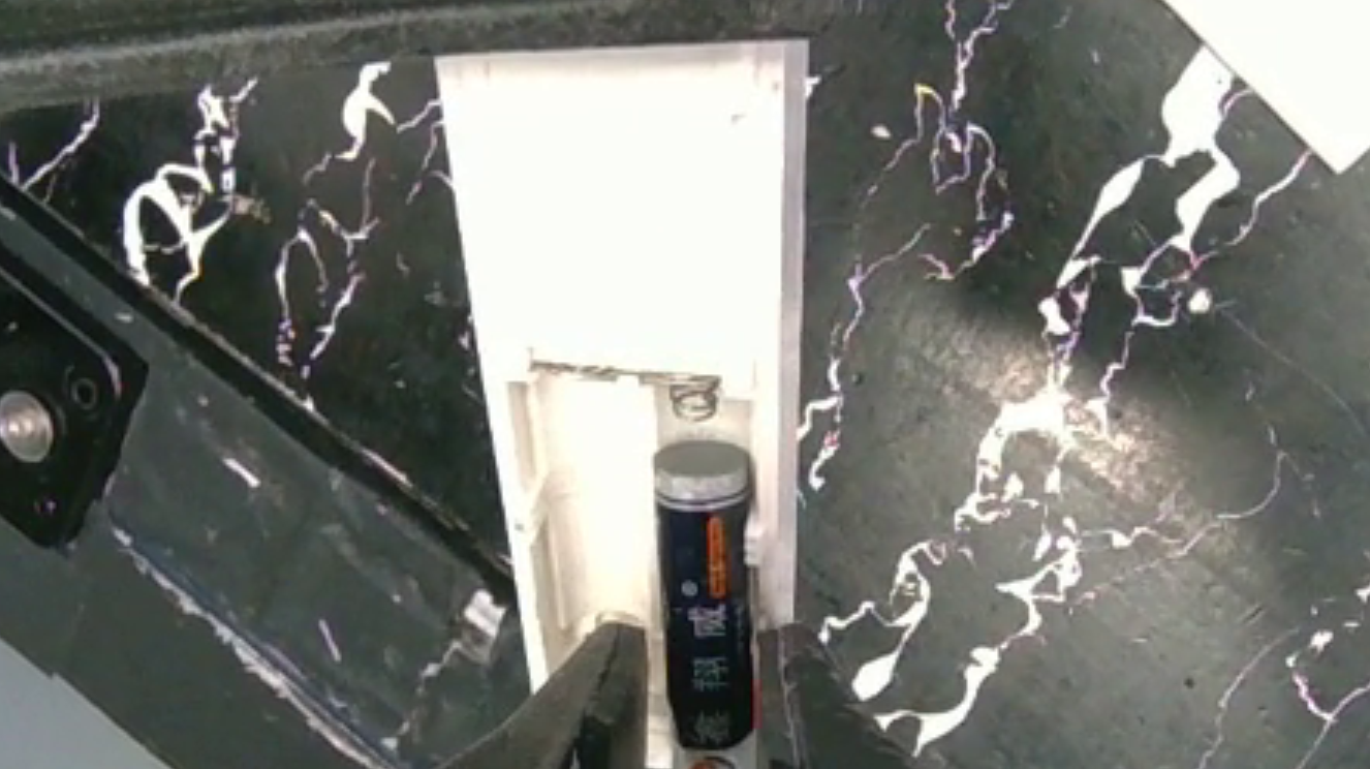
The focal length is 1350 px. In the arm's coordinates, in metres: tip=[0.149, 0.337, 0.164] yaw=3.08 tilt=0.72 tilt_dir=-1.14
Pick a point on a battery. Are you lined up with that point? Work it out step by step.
Battery: at (705, 621)
Where the gripper would land if lowered vertically: (694, 653)
Error right in the image ≈ 0.006 m
Error up in the image ≈ 0.007 m
Image right, in the arm's axes = (cos(yaw), sin(yaw)) = (cos(3.08), sin(3.08)) = (-0.998, 0.062)
Image up, in the arm's axes = (-sin(yaw), cos(yaw)) = (-0.062, -0.998)
Move = error right × image right + error up × image up = 0.006 × (-0.998, 0.062) + 0.007 × (-0.062, -0.998) = (-0.006, -0.007) m
New position = tip + move = (0.149, 0.337) + (-0.006, -0.007) = (0.143, 0.330) m
Length of the move = √((-0.006)² + (-0.007)²) = 0.009 m
Lined up (within 0.02 m)? 0.009 < 0.02, so yes
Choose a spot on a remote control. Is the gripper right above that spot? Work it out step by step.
Remote control: at (643, 237)
Where the gripper would land if lowered vertically: (694, 653)
Error right in the image ≈ 0.006 m (measured parallel to the ground, though from here the point appears left of the landing spot)
Error up in the image ≈ 0.046 m
Image right, in the arm's axes = (cos(yaw), sin(yaw)) = (cos(3.08), sin(3.08)) = (-0.998, 0.062)
Image up, in the arm's axes = (-sin(yaw), cos(yaw)) = (-0.062, -0.998)
Move = error right × image right + error up × image up = 0.006 × (-0.998, 0.062) + 0.046 × (-0.062, -0.998) = (-0.009, -0.046) m
New position = tip + move = (0.149, 0.337) + (-0.009, -0.046) = (0.140, 0.291) m
Length of the move = √((-0.009)² + (-0.046)²) = 0.047 m
Lined up (within 0.02 m)? 0.047 ≥ 0.02, so no
